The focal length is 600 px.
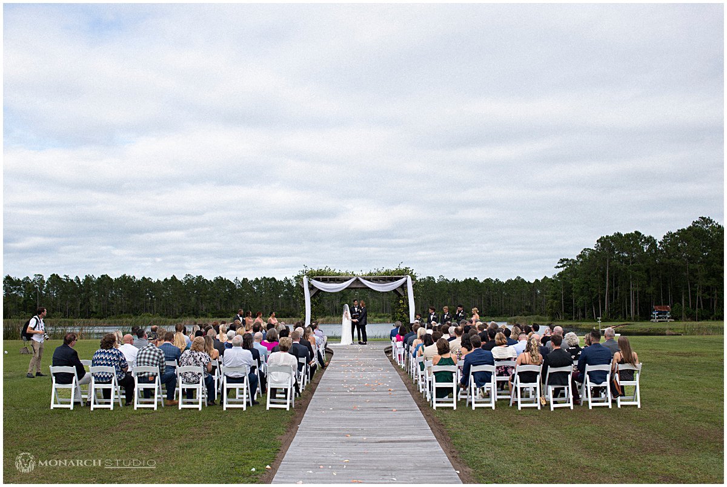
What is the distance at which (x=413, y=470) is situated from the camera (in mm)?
5953

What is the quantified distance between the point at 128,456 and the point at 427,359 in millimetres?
5702

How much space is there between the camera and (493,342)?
11.5m

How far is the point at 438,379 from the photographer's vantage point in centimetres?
986

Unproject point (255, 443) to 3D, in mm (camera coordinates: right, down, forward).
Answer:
(-1282, 2367, 7152)

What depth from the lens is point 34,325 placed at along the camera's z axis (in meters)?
13.7

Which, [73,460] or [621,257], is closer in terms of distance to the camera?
[73,460]

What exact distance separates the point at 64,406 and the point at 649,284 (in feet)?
249

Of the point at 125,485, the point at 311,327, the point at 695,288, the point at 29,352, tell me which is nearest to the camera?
the point at 125,485

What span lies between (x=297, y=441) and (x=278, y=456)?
74 centimetres

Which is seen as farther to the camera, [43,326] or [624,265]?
[624,265]

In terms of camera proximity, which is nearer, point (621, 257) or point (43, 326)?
point (43, 326)

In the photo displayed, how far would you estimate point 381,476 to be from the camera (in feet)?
18.9

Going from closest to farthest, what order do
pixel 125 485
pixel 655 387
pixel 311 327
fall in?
1. pixel 125 485
2. pixel 655 387
3. pixel 311 327

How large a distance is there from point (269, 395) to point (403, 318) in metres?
14.9

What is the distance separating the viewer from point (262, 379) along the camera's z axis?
11.6m

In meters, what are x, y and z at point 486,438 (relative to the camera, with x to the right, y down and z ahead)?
(1.51, 2.40, 7.42)

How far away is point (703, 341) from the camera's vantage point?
26156 millimetres

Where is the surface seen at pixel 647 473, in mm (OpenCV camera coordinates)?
(2781, 2253, 5910)

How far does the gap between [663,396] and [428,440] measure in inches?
226

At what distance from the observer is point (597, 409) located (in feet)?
31.3

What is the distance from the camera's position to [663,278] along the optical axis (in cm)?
7500

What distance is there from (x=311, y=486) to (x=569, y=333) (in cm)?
707
